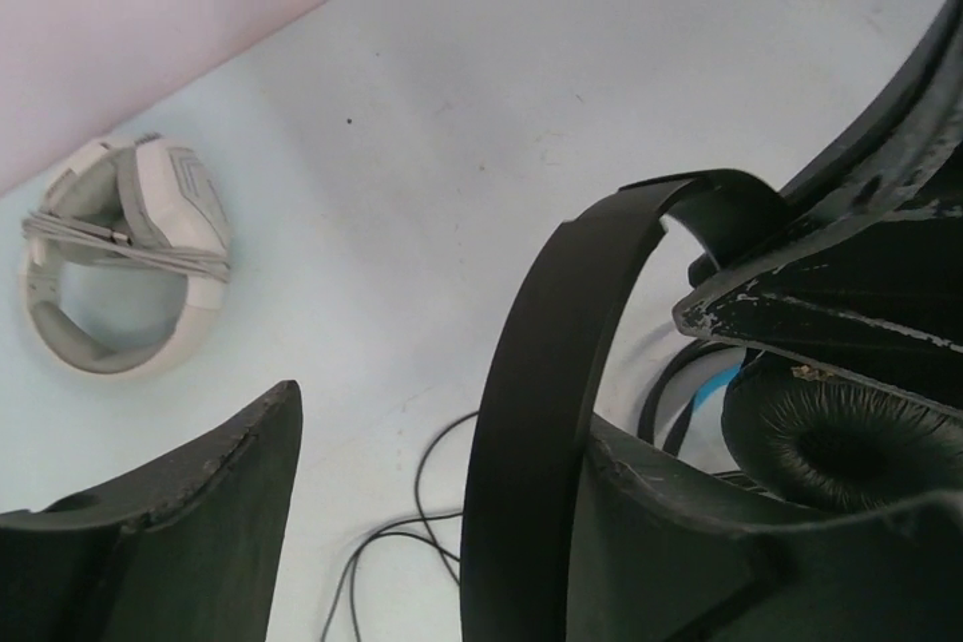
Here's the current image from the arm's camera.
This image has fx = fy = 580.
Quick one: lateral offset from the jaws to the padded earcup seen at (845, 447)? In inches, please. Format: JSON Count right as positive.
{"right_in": 4.9}
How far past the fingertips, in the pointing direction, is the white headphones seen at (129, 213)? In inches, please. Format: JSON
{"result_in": 10.3}
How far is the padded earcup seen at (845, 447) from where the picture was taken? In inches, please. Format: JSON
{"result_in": 6.5}
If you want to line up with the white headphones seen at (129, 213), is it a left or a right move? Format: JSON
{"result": "left"}
